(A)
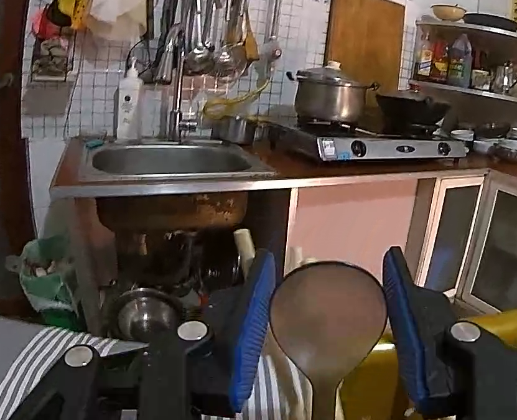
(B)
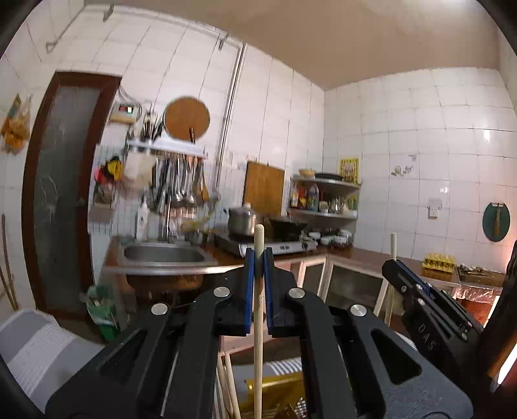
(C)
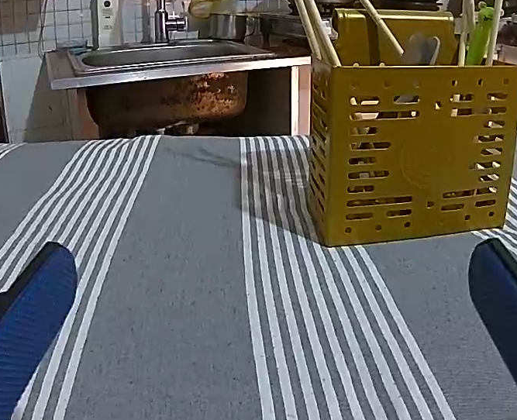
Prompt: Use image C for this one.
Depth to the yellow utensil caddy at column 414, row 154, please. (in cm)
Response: The yellow utensil caddy at column 414, row 154 lies at roughly 31.9 cm from the camera.

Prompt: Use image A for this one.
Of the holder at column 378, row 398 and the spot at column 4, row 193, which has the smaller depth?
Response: Between the spot at column 4, row 193 and the holder at column 378, row 398, the nearer to the camera turns out to be the holder at column 378, row 398.

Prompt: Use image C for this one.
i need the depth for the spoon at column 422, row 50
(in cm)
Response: The range from the camera to the spoon at column 422, row 50 is 29.8 cm.

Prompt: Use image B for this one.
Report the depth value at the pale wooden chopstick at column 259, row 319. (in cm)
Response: From the lens, the pale wooden chopstick at column 259, row 319 is about 10.5 cm away.

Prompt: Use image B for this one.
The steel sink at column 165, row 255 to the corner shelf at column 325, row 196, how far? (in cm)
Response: The steel sink at column 165, row 255 and the corner shelf at column 325, row 196 are 160.2 cm apart.

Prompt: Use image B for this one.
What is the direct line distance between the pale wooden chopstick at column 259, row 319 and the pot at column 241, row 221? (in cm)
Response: The estimated distance from the pot at column 241, row 221 to the pale wooden chopstick at column 259, row 319 is 115.2 cm.

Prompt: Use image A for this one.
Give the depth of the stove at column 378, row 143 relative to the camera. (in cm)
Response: Along the camera's viewing axis, the stove at column 378, row 143 is 116.3 cm out.

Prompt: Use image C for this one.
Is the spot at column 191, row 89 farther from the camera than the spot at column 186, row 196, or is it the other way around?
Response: Comparing the spot at column 191, row 89 with the spot at column 186, row 196, the object at greater depth is the spot at column 191, row 89.

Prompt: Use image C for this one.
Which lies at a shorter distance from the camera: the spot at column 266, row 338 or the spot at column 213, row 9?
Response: The spot at column 266, row 338 and the spot at column 213, row 9 differ in depth, and the closer of them is the spot at column 266, row 338.

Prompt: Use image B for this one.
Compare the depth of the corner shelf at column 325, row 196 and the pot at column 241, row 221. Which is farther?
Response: From the camera's viewpoint, the farther of the corner shelf at column 325, row 196 and the pot at column 241, row 221 is the corner shelf.

